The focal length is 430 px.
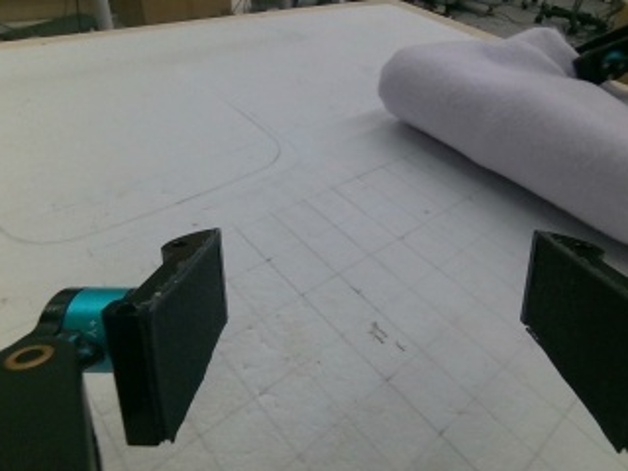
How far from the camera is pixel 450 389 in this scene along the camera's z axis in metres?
0.147

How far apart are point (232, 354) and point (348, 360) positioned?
4.1cm

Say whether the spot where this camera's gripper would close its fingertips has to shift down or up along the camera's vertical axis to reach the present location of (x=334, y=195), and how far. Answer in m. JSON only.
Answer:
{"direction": "up", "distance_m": 0.029}

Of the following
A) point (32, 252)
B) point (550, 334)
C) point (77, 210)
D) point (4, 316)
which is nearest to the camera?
point (550, 334)

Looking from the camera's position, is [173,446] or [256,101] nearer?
[173,446]

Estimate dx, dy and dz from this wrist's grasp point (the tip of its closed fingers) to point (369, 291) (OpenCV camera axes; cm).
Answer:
(0.9, 1.6, 6.5)

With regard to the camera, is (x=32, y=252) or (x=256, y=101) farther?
(x=256, y=101)

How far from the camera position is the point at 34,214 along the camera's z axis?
0.636ft

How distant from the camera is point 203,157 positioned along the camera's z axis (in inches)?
9.41

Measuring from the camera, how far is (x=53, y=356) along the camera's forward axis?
64 mm

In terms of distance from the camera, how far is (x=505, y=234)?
0.700 feet

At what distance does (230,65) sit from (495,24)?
3.237 m

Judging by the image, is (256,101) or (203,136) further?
(256,101)

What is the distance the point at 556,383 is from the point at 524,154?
0.115 m

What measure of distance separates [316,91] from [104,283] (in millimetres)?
212

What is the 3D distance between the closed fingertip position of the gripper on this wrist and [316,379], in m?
0.056

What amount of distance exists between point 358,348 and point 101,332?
0.328 ft

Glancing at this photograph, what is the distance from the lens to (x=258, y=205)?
214 mm

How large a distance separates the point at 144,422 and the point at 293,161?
19.1 centimetres

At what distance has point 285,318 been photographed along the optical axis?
0.539 ft

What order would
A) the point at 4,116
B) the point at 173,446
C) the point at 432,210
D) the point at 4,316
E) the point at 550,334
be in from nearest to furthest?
the point at 550,334
the point at 173,446
the point at 4,316
the point at 432,210
the point at 4,116

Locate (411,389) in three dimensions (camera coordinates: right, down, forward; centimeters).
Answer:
(3.4, 5.3, 14.6)

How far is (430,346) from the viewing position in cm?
16.0

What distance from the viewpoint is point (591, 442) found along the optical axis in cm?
13.7

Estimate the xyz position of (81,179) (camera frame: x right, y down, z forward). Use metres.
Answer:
(-0.115, -0.028, 0.216)

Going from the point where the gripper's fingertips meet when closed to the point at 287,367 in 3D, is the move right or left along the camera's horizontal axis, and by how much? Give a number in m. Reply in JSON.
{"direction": "left", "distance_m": 0.024}

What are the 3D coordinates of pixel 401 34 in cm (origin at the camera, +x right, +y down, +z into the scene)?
(9.3, -21.4, 44.7)
